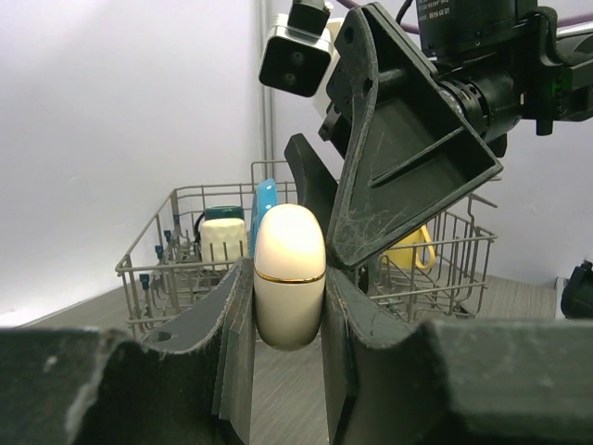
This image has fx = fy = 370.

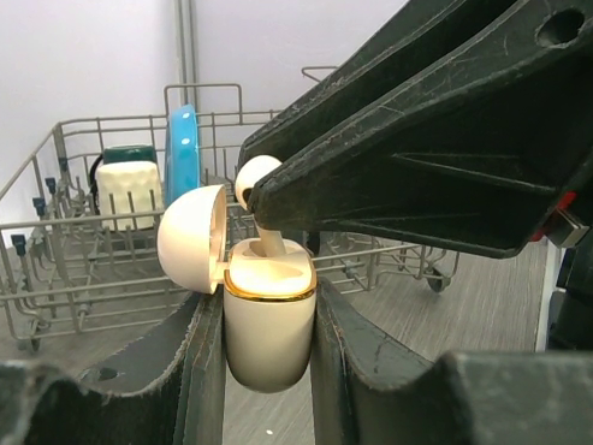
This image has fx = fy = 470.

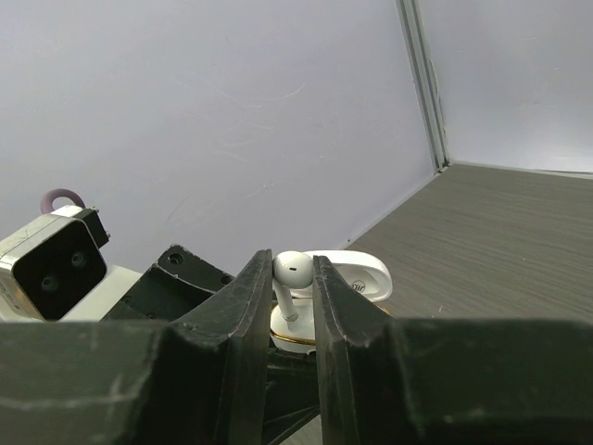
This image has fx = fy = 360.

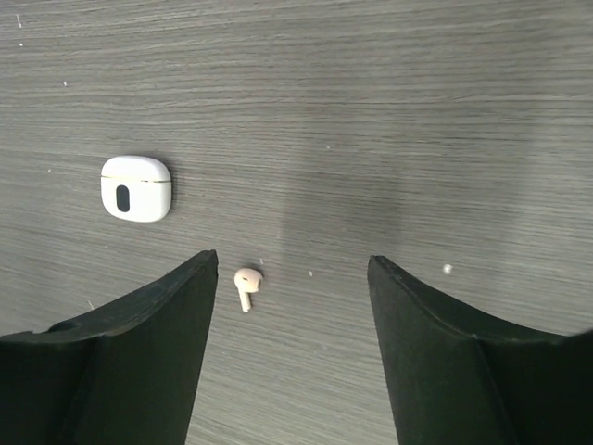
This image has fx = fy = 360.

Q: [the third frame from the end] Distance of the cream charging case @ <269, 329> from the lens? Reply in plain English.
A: Along the camera's viewing axis, the cream charging case @ <269, 329> is 10.3 cm out.
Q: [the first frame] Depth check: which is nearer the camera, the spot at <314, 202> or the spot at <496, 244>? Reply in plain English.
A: Of the spot at <314, 202> and the spot at <496, 244>, the one in front from the camera's view is the spot at <314, 202>.
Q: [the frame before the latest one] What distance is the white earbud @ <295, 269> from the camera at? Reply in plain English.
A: Seen from the camera, the white earbud @ <295, 269> lies at a depth of 14.5 cm.
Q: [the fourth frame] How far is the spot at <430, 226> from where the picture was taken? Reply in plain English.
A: Looking through the camera, the spot at <430, 226> is about 19.9 cm away.
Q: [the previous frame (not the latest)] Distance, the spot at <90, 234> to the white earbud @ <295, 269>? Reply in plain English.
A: As the crow flies, the spot at <90, 234> to the white earbud @ <295, 269> is 11.5 cm.
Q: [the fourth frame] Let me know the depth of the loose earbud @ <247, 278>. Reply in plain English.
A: From the lens, the loose earbud @ <247, 278> is about 23.2 cm away.
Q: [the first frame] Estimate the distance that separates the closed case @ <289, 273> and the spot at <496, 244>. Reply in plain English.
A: Measured point to point, the closed case @ <289, 273> and the spot at <496, 244> are 77.9 cm apart.
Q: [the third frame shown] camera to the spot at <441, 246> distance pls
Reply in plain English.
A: The spot at <441, 246> is at a depth of 60.8 cm.
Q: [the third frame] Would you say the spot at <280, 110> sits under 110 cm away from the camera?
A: yes
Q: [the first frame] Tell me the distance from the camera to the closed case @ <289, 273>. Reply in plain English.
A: From where the picture was taken, the closed case @ <289, 273> is about 10.5 cm away.
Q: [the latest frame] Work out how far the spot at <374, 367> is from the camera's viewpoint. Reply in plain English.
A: From where the picture was taken, the spot at <374, 367> is about 22.3 cm away.
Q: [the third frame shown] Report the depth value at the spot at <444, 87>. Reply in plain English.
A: The z-distance from the camera to the spot at <444, 87> is 79.6 cm.
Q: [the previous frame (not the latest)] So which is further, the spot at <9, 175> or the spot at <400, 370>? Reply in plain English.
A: Comparing the spot at <9, 175> with the spot at <400, 370>, the object at greater depth is the spot at <9, 175>.
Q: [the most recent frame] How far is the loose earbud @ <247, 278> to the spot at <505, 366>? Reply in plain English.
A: From the loose earbud @ <247, 278> to the spot at <505, 366> it is 19.1 cm.
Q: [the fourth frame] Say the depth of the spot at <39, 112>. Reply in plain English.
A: In camera coordinates, the spot at <39, 112> has a depth of 29.2 cm.
